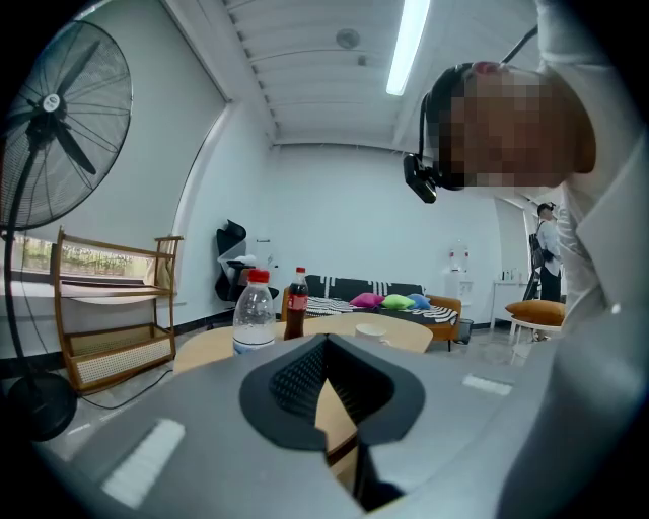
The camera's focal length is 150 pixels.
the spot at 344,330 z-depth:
0.6 metres
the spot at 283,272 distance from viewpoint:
2.0 metres
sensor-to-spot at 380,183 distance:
2.0 metres
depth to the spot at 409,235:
1.9 metres
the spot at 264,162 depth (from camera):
2.1 metres
